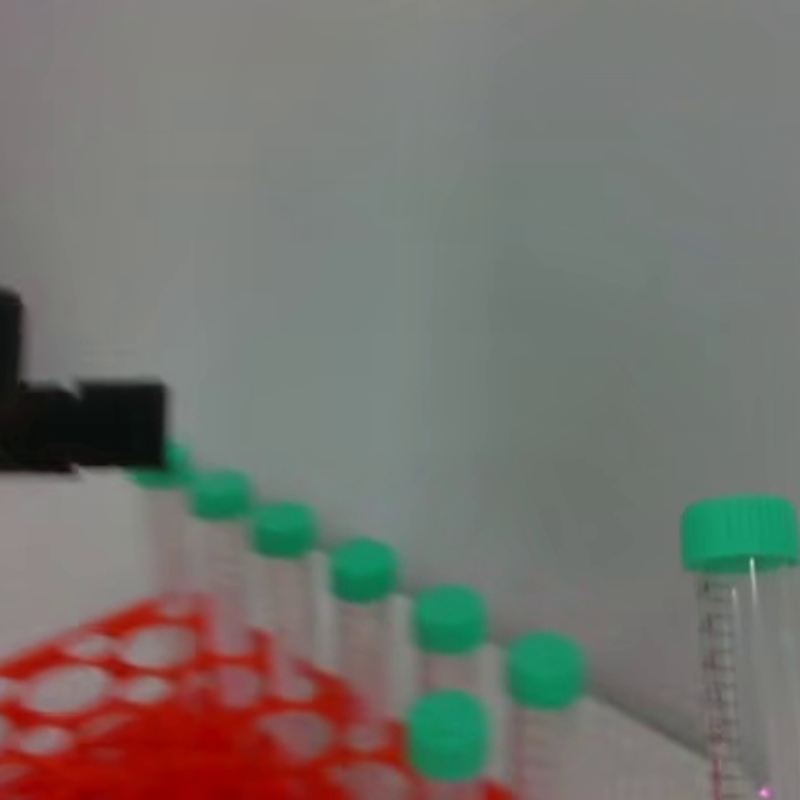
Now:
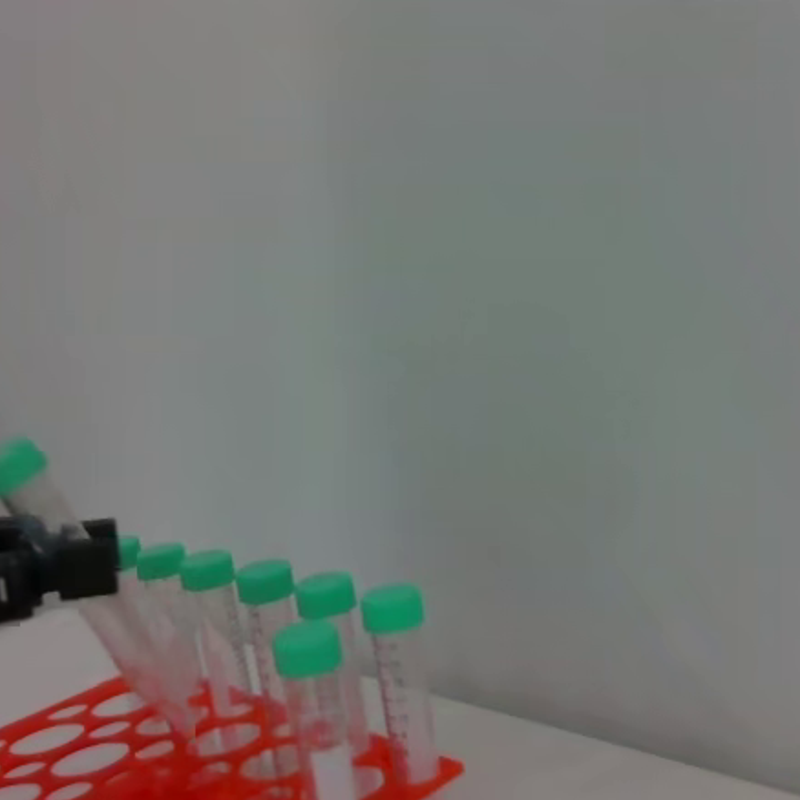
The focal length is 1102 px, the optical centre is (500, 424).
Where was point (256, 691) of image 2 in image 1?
[330, 672]
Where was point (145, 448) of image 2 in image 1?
[183, 300]
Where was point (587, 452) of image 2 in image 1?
[749, 446]
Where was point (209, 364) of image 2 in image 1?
[275, 225]
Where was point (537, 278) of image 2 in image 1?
[733, 229]
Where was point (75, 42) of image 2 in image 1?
out of view
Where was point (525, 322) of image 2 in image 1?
[702, 277]
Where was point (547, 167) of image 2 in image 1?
[782, 92]
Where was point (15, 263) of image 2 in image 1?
[44, 48]
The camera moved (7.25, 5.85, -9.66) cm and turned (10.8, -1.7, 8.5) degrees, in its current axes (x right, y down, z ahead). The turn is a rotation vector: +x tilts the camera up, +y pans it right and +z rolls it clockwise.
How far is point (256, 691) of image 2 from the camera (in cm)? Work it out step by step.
Same point in image 1: (330, 672)
Lens distortion: small
Without the rotation = (330, 672) rotated by (-10.8, 1.7, -8.5) degrees = (410, 923)
Shift in y = 923 - 691 = 232 px
Pixels from centre = 923 - 424 = 499 px
Depth = (focal length · move down - pixels from centre · move ahead) / shift = (1102 · 5.85 - 499 · (-9.66)) / 232 = (6446.7 - (-4820.34)) / 232 = 11267.04 / 232 = 48.6 cm
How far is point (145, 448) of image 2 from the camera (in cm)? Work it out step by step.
Same point in image 1: (183, 300)
Lens distortion: small
Without the rotation = (183, 300) rotated by (-10.8, 1.7, -8.5) degrees = (219, 553)
Shift in y = 553 - 448 = 105 px
Pixels from centre = 553 - 424 = 129 px
Depth = (focal length · move down - pixels from centre · move ahead) / shift = (1102 · 5.85 - 129 · (-9.66)) / 105 = (6446.7 - (-1246.14)) / 105 = 7692.84 / 105 = 73.3 cm
